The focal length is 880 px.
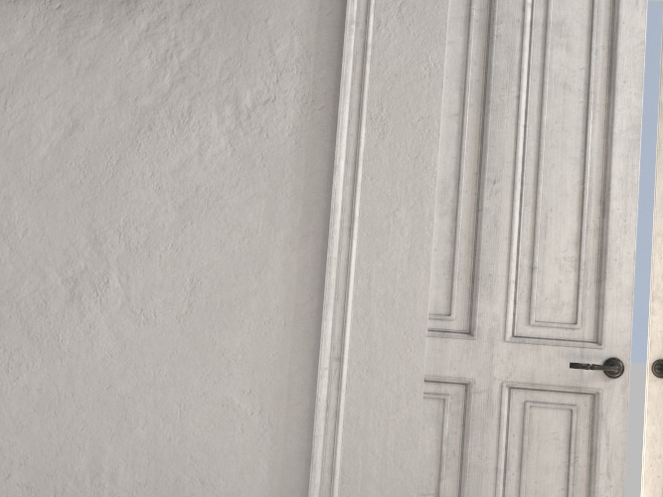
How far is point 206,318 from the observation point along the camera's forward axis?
364cm

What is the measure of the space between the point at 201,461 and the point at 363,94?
5.29 ft

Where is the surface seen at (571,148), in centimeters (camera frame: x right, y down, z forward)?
(95, -40, 343)

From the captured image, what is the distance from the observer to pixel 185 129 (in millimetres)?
3737

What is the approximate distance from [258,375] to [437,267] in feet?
2.74

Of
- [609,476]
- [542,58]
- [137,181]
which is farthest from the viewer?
[137,181]

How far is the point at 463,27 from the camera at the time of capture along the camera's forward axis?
357 cm

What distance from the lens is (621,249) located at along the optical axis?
131 inches

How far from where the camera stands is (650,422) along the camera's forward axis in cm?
362

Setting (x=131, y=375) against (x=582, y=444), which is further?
(x=131, y=375)

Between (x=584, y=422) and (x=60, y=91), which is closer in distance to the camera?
(x=584, y=422)

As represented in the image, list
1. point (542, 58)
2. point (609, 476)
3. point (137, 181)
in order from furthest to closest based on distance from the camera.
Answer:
point (137, 181), point (542, 58), point (609, 476)

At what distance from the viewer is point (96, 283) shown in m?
3.75

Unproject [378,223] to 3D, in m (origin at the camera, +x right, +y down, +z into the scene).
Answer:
(0.19, -0.10, 3.53)

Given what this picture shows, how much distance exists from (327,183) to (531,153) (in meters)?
0.83

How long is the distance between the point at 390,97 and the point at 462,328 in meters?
0.97

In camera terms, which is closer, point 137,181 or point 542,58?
point 542,58

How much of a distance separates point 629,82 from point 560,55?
0.30 meters

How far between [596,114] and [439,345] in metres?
1.10

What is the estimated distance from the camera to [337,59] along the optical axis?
3.63 m

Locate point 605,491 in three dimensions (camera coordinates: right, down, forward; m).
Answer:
(1.04, 0.92, 3.27)

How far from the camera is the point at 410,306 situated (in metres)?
3.47

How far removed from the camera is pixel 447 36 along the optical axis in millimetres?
3578
